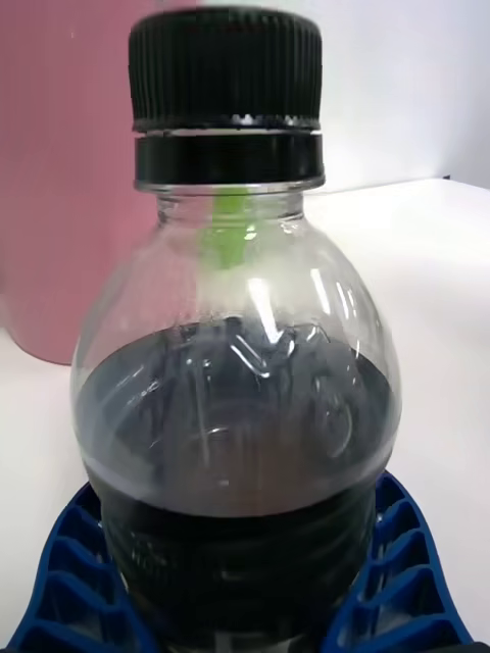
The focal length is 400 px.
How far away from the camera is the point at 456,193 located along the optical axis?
753 millimetres

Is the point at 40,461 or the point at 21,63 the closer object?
the point at 21,63

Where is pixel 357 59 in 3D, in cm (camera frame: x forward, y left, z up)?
(59.8, -17.2, 40.5)

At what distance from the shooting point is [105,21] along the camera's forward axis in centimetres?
18.2

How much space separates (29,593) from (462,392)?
0.885 ft

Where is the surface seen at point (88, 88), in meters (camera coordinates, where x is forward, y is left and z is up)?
(0.193, 0.075, 0.117)

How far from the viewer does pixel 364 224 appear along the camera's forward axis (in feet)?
1.867

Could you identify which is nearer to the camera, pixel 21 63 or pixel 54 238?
pixel 21 63

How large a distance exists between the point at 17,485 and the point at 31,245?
0.438 ft

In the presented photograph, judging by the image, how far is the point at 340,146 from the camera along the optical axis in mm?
666

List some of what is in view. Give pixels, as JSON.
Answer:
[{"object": "PET bottle", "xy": [235, 388]}]

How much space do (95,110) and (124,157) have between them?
0.085 feet

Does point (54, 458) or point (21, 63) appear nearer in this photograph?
point (21, 63)

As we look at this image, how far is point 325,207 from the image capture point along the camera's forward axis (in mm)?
637

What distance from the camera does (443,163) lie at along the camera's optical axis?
0.843m

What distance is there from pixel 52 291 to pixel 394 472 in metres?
0.228

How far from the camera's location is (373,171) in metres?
0.737

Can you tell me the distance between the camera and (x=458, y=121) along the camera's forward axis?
2.619 ft
